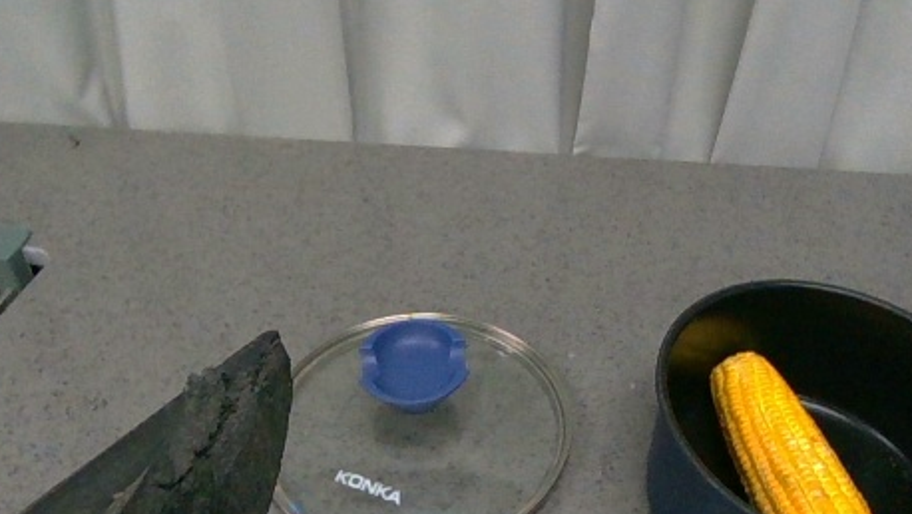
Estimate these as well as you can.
Is the lid at (x=427, y=433) right of the gripper or left of it?
left
Is the pot at (x=869, y=365) right of the gripper or left of it?
right
Is the corn right of the gripper or left of it?
right
How far forward until the jaws are level with the pot at (x=869, y=365)?
258 millimetres
The pot at (x=869, y=365): how far above or below the gripper axis, as the wrist camera sees it?
down: 222 millimetres
